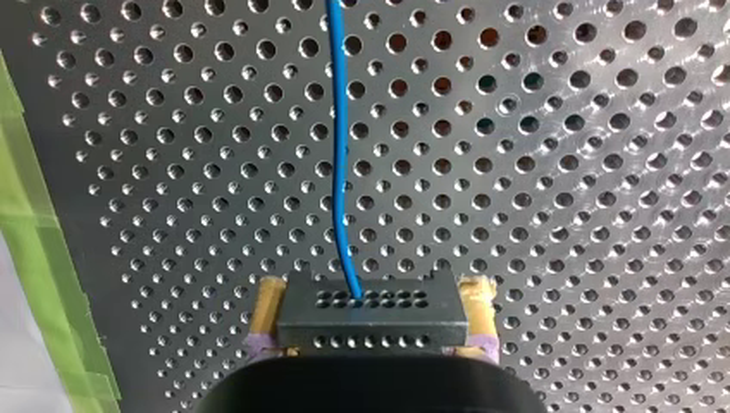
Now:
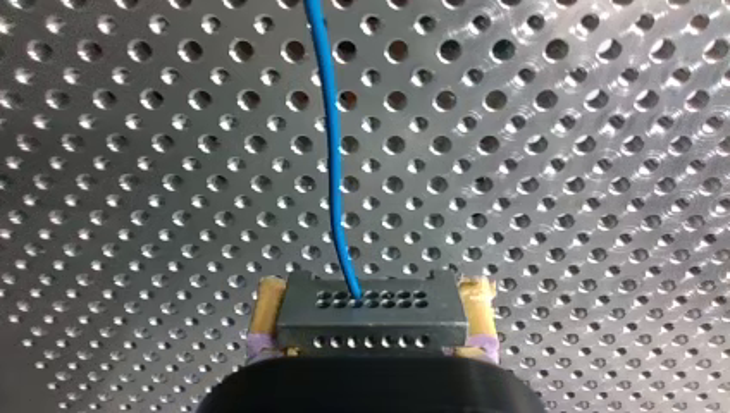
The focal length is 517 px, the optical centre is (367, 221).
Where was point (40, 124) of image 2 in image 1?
[205, 222]
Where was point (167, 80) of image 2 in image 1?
[305, 189]
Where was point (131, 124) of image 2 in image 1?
[274, 221]
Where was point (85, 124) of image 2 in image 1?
[239, 222]
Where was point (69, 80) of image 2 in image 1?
[232, 190]
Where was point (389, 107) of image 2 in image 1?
[477, 206]
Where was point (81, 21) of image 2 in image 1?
[247, 150]
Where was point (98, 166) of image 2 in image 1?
[245, 252]
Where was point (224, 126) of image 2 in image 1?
[345, 222]
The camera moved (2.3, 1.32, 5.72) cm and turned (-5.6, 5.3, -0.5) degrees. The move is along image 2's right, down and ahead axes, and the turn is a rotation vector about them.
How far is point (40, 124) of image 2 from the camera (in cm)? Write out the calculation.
Match in image 1: (205, 222)
Lens distortion: small
Corrected for the turn = (205, 222) rotated by (5.6, -5.3, 0.5) degrees = (150, 169)
Parallax in x = 150 - 40 = 110 px
Pixels from centre = 150 - 367 = -217 px
Depth = (focal length * move right - pixels from centre * move ahead) / parallax = (517 * 2.3 - (-217) * 5.72) / 110 = (1189.1 - (-1241.24)) / 110 = 2430.34 / 110 = 22.1 cm
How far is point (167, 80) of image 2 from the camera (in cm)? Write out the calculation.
Match in image 1: (305, 189)
Lens distortion: small
Corrected for the turn = (305, 189) rotated by (5.6, -5.3, 0.5) degrees = (255, 136)
Parallax in x = 255 - 167 = 88 px
Pixels from centre = 255 - 367 = -112 px
Depth = (focal length * move right - pixels from centre * move ahead) / parallax = (517 * 2.3 - (-112) * 5.72) / 88 = (1189.1 - (-640.64)) / 88 = 1829.74 / 88 = 20.8 cm
